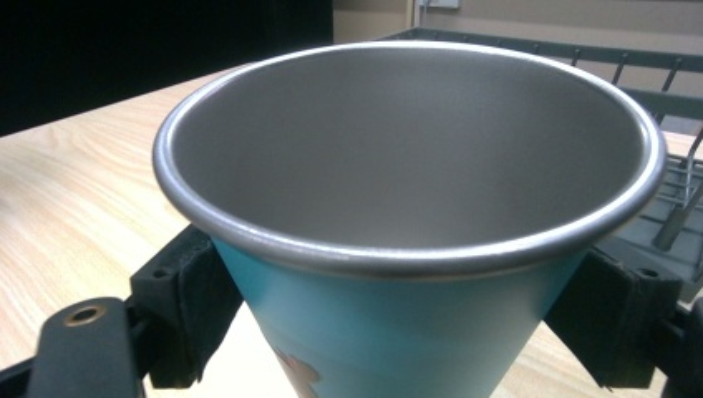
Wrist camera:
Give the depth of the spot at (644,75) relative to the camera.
125.6 cm, roughly.
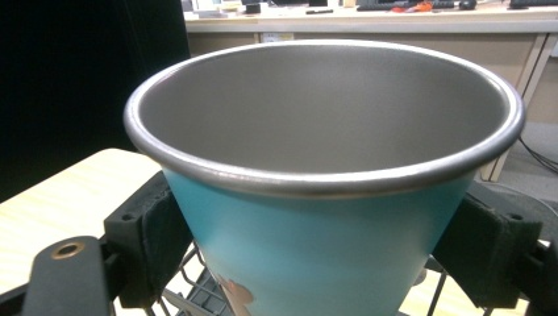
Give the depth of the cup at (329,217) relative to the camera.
4.5 cm, roughly.
